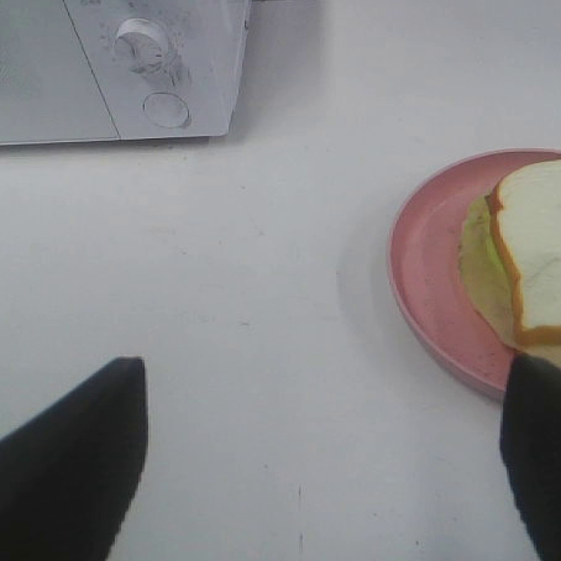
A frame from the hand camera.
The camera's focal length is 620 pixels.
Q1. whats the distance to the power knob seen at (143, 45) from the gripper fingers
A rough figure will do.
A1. 38 centimeters

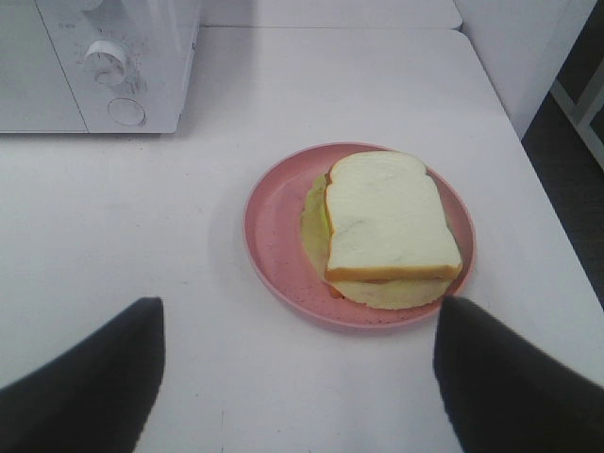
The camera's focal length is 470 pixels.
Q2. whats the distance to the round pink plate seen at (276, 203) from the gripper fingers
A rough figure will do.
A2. 36 centimeters

